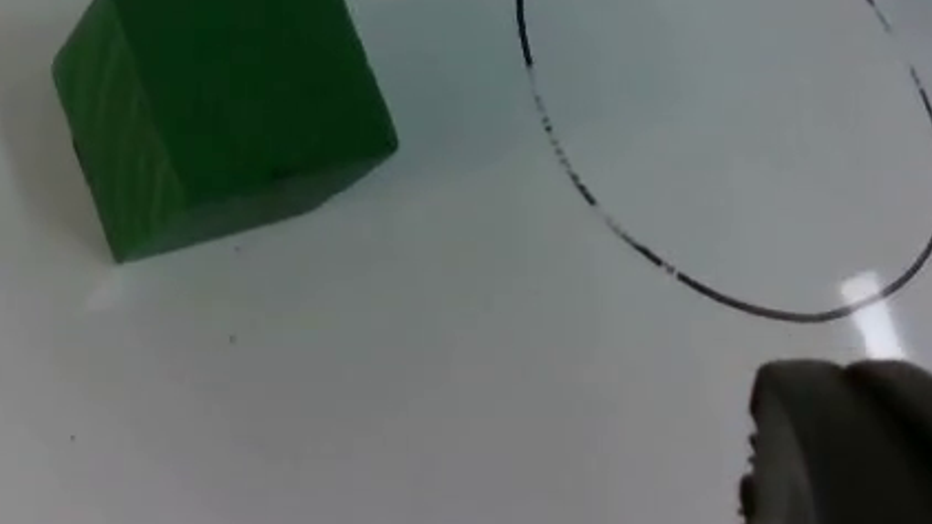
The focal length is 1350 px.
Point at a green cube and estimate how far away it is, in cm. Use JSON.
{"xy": [215, 80], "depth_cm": 26.5}
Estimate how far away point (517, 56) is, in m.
0.364
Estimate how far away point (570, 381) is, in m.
0.329
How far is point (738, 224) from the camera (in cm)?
37.0
